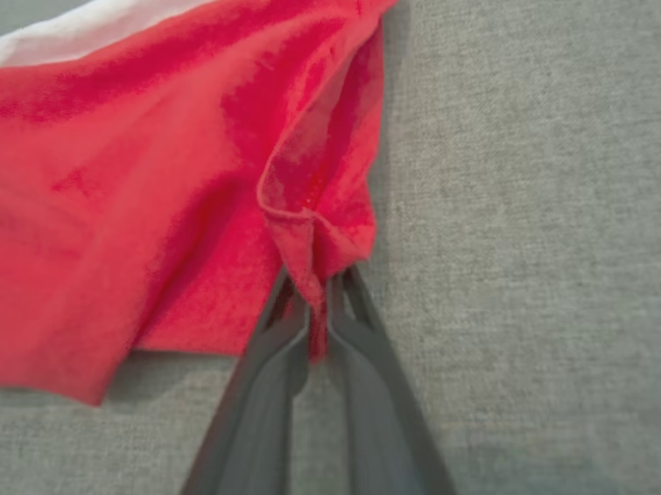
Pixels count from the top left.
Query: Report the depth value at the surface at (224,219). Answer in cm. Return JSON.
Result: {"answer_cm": 12.4}
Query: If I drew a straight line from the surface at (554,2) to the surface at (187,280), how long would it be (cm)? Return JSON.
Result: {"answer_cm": 14.1}
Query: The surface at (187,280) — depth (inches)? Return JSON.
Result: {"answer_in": 4.7}
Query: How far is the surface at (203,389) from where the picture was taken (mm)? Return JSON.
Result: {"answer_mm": 111}
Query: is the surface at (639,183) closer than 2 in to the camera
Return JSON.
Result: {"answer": false}
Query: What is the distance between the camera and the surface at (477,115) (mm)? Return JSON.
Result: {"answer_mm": 124}
